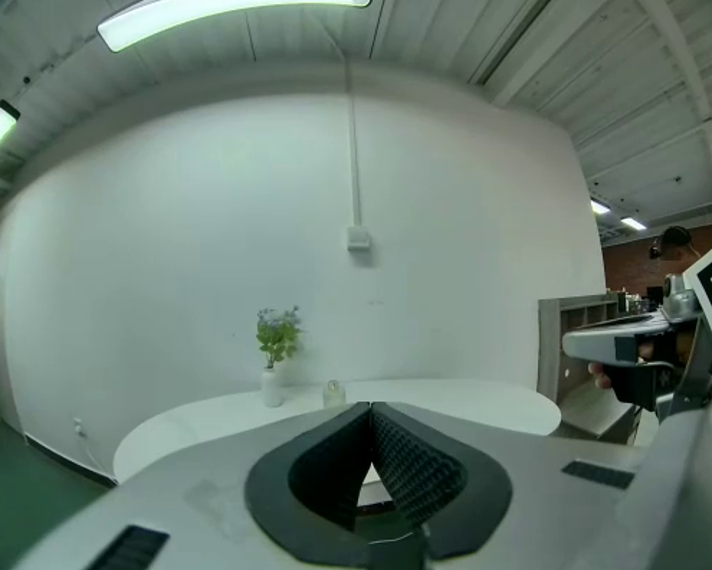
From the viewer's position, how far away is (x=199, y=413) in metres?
0.521

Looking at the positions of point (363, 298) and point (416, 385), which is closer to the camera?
point (416, 385)

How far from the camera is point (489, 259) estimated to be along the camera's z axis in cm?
93.0

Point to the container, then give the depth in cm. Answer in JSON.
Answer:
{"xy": [334, 395], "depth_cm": 53.4}

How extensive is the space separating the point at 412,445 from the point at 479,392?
2.297ft

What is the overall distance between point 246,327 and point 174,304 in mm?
346

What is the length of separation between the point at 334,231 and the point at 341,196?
159mm

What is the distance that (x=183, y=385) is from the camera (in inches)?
28.61

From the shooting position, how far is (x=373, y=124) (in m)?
0.948

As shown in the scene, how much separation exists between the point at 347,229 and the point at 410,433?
2.665ft

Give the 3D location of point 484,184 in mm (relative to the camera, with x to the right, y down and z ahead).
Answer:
(654, -526, 976)

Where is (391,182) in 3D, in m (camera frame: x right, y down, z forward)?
(0.157, -0.461, 0.918)

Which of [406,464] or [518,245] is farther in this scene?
[518,245]

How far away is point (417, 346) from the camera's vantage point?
0.849 meters

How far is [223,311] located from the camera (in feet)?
2.573

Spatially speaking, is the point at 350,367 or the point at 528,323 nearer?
the point at 350,367

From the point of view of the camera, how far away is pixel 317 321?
820 millimetres

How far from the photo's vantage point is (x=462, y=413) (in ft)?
1.563
